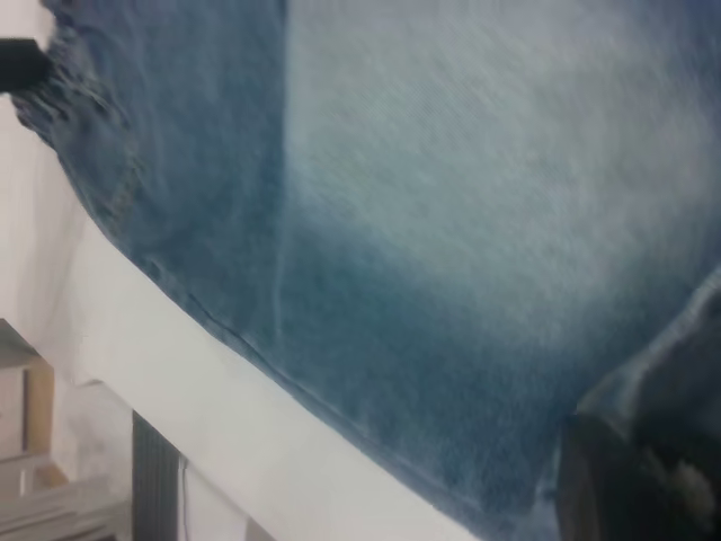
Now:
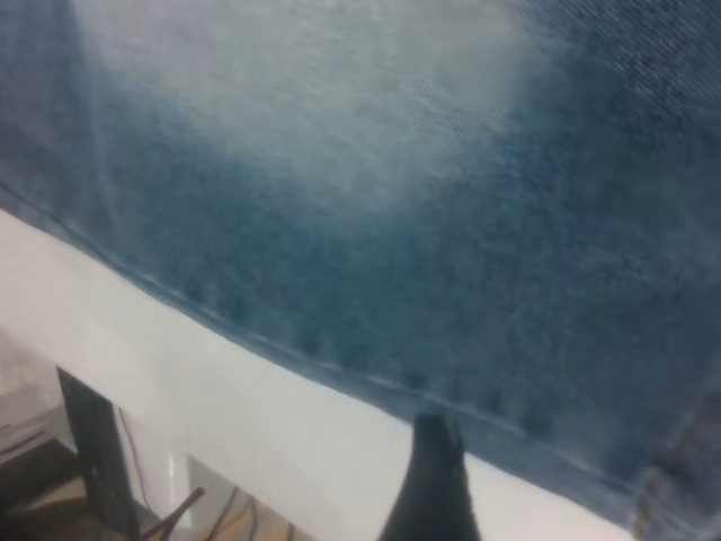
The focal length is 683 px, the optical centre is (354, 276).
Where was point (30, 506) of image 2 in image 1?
out of view
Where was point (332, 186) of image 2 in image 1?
[507, 313]
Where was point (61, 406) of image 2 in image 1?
[127, 502]
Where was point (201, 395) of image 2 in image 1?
[326, 497]
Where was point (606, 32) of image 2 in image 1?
out of view
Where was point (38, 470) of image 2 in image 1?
out of view
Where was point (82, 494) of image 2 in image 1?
out of view
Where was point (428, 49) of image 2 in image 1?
[623, 205]
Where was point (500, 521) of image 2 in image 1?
out of view
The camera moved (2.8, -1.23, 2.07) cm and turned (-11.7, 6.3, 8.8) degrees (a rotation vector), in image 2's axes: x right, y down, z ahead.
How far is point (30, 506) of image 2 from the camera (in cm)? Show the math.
Same point in image 1: out of view, so can't triangulate
Estimated depth ≈ 133.7 cm
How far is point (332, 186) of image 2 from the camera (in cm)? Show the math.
Same point in image 1: (507, 313)
Lens distortion: small
With the camera's turn undone = (507, 313) rotated by (11.7, -6.3, -8.8) degrees = (424, 156)
Disparity in x = 424 - 332 = 92 px
Pixels from centre = 424 - 354 = 70 px
Depth = (focal length * move right - pixels from centre * move ahead) / disparity = (683 * 2.8 - 70 * 2.07) / 92 = (1912.4 - 144.9) / 92 = 1767.5 / 92 = 19.2 cm
